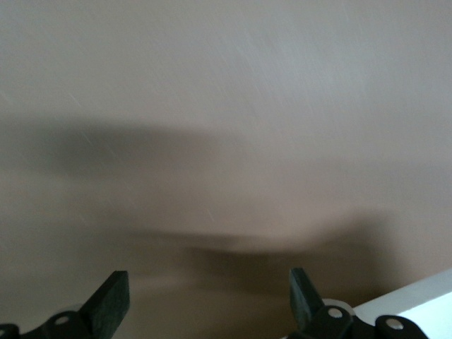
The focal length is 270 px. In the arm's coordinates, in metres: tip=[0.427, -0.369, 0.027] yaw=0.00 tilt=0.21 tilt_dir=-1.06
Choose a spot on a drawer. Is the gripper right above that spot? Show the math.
Drawer: pixel (416, 299)
Where the gripper would land: (208, 242)
Error right in the picture: about 0.112 m
Error up in the picture: about -0.006 m
Picture right, in the arm's axes = (cos(yaw), sin(yaw)) = (cos(0.00), sin(0.00)) = (1.000, 0.000)
Picture up, in the arm's axes = (-sin(yaw), cos(yaw)) = (0.000, 1.000)
Move = error right * picture right + error up * picture up = 0.112 * (1.000, 0.000) + (-0.006) * (0.000, 1.000) = (0.112, -0.006) m
Target = tip + move = (0.427, -0.369) + (0.112, -0.006) = (0.539, -0.375) m
Length of the move = sqrt(0.112^2 + (-0.006)^2) = 0.112 m
Lined up (within 0.02 m)? 0.112 >= 0.02, so no
